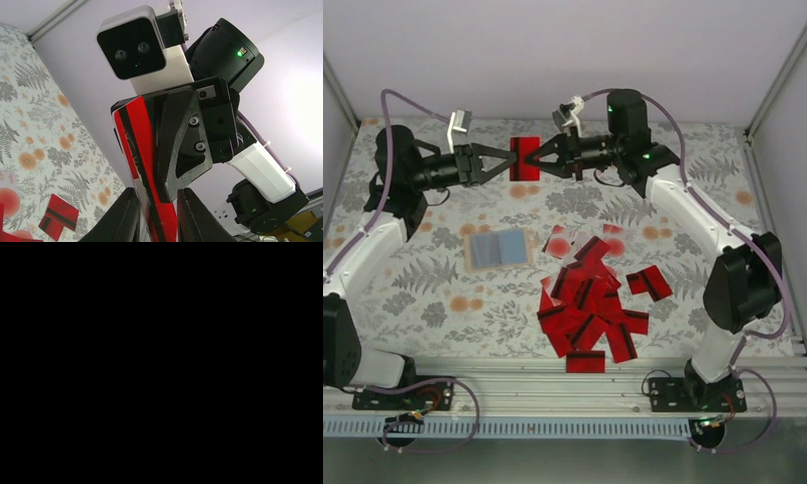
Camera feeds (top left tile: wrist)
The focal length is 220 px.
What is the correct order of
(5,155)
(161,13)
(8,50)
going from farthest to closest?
(8,50), (5,155), (161,13)

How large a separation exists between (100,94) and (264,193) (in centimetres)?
61.3

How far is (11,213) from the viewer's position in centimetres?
37.8

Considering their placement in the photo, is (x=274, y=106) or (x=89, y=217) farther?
(x=274, y=106)

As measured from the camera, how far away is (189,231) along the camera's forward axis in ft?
0.226

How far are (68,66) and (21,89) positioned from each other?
0.811 ft

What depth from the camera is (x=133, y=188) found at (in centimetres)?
9.0

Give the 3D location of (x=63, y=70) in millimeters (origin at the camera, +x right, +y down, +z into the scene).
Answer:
(-361, -186, 786)

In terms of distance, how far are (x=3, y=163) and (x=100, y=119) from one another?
0.418 m

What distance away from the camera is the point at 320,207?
2.596ft

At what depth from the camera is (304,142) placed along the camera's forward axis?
2.469ft

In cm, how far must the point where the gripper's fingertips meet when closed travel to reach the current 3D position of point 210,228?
3.9

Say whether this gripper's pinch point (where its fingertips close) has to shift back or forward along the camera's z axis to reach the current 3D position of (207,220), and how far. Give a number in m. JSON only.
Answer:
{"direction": "back", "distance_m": 0.032}

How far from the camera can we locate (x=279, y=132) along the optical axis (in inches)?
29.59

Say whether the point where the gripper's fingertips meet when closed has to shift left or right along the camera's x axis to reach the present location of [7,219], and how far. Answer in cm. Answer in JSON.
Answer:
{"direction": "left", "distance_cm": 26.7}

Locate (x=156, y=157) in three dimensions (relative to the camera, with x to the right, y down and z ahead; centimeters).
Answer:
(-0.3, 2.0, 11.9)

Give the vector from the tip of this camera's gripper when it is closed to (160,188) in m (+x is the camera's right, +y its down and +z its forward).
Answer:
(0.000, -0.001, 0.013)

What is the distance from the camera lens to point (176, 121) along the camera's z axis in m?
0.137

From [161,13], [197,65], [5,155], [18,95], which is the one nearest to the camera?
[161,13]

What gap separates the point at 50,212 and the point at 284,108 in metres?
0.738

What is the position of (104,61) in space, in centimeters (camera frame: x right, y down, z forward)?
(-20.1, -21.1, 76.5)

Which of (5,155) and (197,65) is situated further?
(5,155)

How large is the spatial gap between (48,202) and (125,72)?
1.389 feet

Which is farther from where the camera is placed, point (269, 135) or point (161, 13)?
point (269, 135)

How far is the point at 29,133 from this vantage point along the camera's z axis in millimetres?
512

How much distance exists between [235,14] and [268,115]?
343 mm

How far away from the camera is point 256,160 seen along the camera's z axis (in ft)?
1.119
